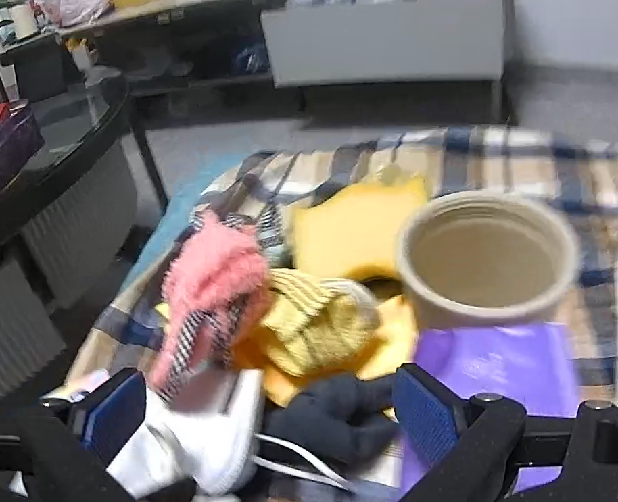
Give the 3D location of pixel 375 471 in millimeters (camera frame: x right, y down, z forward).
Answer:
(34, 108, 230)

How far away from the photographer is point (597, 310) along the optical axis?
287mm

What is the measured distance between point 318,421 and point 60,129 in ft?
1.711

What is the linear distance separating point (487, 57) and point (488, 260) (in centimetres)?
97.9

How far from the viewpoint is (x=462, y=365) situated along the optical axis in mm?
171

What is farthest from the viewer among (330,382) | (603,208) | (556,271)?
(603,208)

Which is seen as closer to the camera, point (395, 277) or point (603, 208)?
point (395, 277)

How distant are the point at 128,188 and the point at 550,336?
2.229 ft

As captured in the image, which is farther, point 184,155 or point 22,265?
point 184,155

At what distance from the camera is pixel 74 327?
62.9 centimetres

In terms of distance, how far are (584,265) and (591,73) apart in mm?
1411

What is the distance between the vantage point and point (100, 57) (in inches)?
53.69

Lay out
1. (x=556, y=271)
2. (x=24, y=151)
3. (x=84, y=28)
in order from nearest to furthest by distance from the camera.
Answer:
1. (x=556, y=271)
2. (x=24, y=151)
3. (x=84, y=28)

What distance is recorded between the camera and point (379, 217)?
310 mm

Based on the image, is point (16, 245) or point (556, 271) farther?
point (16, 245)

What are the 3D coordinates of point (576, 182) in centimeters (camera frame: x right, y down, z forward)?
(23.5, -6.0, 39.4)

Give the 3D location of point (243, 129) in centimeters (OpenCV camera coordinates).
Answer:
(-18.9, -35.4, 143.0)

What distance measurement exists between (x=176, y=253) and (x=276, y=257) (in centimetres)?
7.9

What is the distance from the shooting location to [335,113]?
1421 mm

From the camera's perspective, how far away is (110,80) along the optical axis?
703 mm

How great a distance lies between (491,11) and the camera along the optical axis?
973 millimetres

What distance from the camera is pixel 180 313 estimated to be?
9.17 inches

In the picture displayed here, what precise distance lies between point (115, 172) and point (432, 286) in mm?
576
